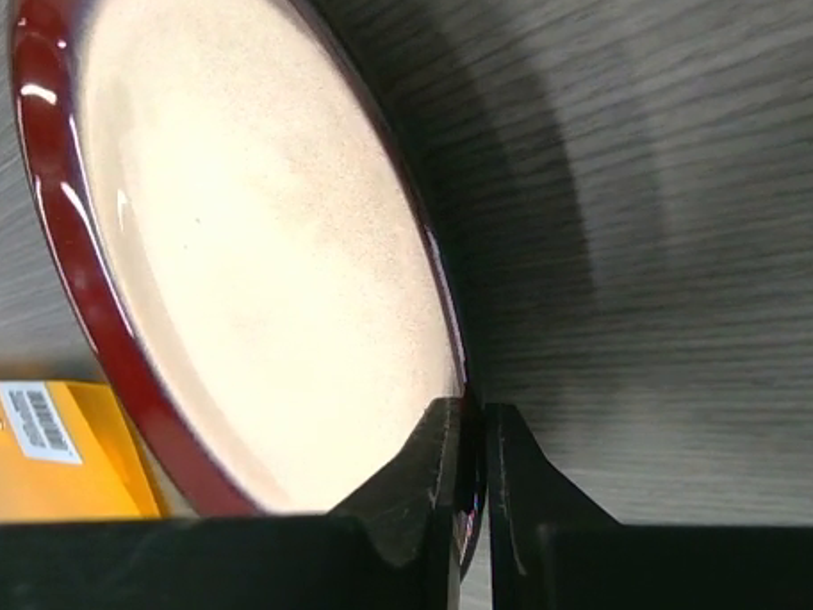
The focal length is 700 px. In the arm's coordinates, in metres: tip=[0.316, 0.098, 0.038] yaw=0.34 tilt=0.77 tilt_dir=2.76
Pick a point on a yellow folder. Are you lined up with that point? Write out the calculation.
Yellow folder: pixel (34, 452)
Where the gripper would land if lowered straight down: (535, 377)
Offset right in the picture ≈ -0.282 m
Offset up in the picture ≈ -0.120 m
Picture right, in the arm's axes = (cos(yaw), sin(yaw)) = (cos(0.34), sin(0.34)) = (0.943, 0.333)
Picture up, in the arm's axes = (-sin(yaw), cos(yaw)) = (-0.333, 0.943)
Move = offset right * picture right + offset up * picture up = -0.282 * (0.943, 0.333) + (-0.120) * (-0.333, 0.943) = (-0.226, -0.207) m
Target = tip + move = (0.316, 0.098) + (-0.226, -0.207) = (0.090, -0.109) m
Length of the move = sqrt((-0.226)^2 + (-0.207)^2) = 0.306 m
Lined up (within 0.02 m)? 0.306 >= 0.02, so no
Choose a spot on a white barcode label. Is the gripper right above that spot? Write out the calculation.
White barcode label: pixel (31, 412)
Where the gripper would land if lowered straight down: (535, 377)
Offset right in the picture ≈ -0.268 m
Offset up in the picture ≈ -0.092 m
Picture right, in the arm's axes = (cos(yaw), sin(yaw)) = (cos(0.34), sin(0.34)) = (0.943, 0.333)
Picture up, in the arm's axes = (-sin(yaw), cos(yaw)) = (-0.333, 0.943)
Move = offset right * picture right + offset up * picture up = -0.268 * (0.943, 0.333) + (-0.092) * (-0.333, 0.943) = (-0.222, -0.176) m
Target = tip + move = (0.316, 0.098) + (-0.222, -0.176) = (0.094, -0.078) m
Length of the move = sqrt((-0.222)^2 + (-0.176)^2) = 0.283 m
Lined up (within 0.02 m)? 0.283 >= 0.02, so no
